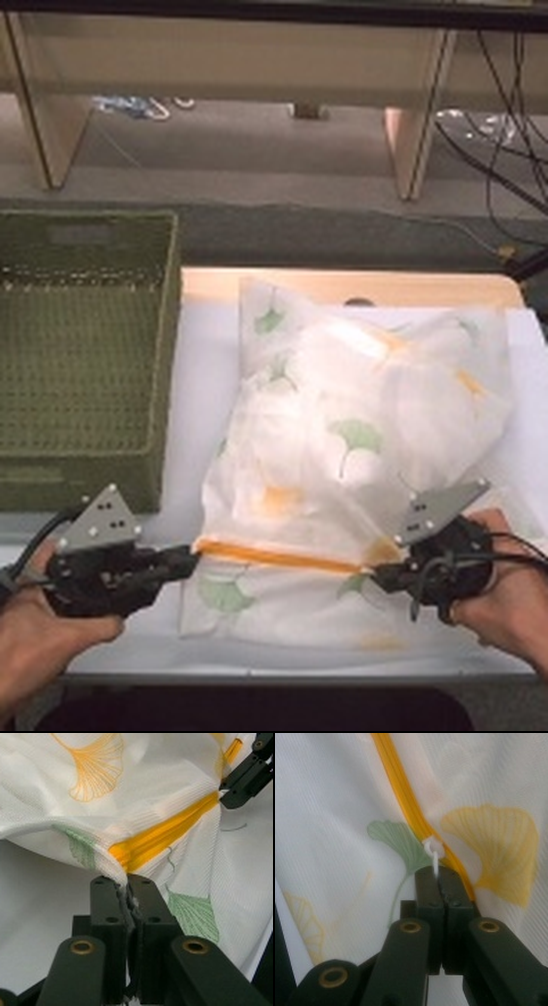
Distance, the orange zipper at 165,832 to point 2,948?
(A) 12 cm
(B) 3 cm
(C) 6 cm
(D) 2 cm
A
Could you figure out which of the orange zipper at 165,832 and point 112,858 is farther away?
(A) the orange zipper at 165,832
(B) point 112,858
A
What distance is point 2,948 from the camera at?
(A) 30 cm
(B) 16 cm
B
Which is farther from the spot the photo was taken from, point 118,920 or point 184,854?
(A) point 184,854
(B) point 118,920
A
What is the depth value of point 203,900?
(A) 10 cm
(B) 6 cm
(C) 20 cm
C
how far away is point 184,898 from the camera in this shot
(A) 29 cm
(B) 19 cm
B
